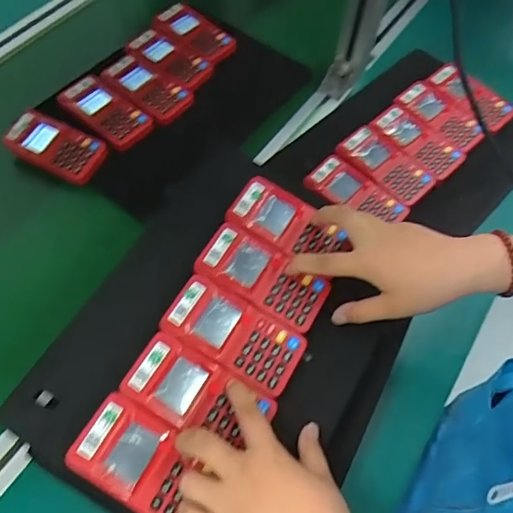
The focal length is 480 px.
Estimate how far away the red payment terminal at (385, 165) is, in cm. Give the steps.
Edge pixels: (348, 136), (424, 195)
True size ≈ 11.8 cm
Size in pixels = √((424 − 348)² + (195 − 136)²) = 96 px
Distance = focal length × true size / size in pixels = 480 × 11.8 / 96 = 59.0 cm
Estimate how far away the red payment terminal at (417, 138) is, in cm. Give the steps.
Edge pixels: (383, 112), (453, 171)
True size ≈ 11.6 cm
Size in pixels = √((453 − 383)² + (171 − 112)²) = 92 px
Distance = focal length × true size / size in pixels = 480 × 11.6 / 92 = 60.5 cm
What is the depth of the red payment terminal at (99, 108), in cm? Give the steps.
Edge pixels: (71, 84), (141, 139)
True size ≈ 11.7 cm
Size in pixels = √((141 − 71)² + (139 − 84)²) = 89 px
Distance = focal length × true size / size in pixels = 480 × 11.7 / 89 = 63.1 cm
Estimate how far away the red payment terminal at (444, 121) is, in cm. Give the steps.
Edge pixels: (406, 89), (478, 143)
True size ≈ 11.8 cm
Size in pixels = √((478 − 406)² + (143 − 89)²) = 90 px
Distance = focal length × true size / size in pixels = 480 × 11.8 / 90 = 62.9 cm
